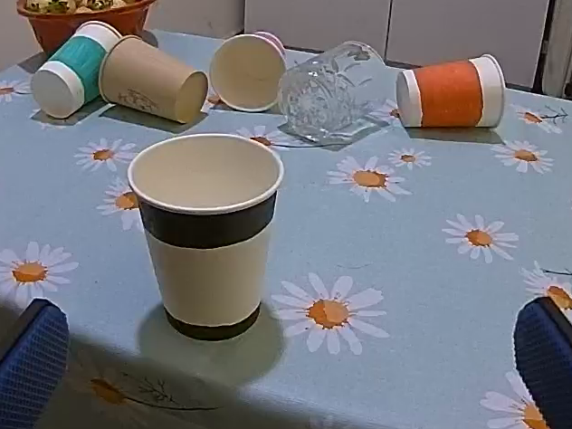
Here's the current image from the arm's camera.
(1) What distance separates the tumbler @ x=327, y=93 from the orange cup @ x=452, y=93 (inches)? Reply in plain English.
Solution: distance from the tumbler @ x=327, y=93 to the orange cup @ x=452, y=93 is roughly 4.7 in
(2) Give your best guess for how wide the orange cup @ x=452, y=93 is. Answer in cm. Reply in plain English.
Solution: Side to side, the width of the orange cup @ x=452, y=93 is about 6.4 cm.
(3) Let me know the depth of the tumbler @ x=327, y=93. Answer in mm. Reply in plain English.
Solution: The tumbler @ x=327, y=93 sits 475 mm from the camera.
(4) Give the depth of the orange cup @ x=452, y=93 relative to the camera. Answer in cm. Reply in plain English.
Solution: From the viewpoint of this photo, the orange cup @ x=452, y=93 is 49.2 cm away.
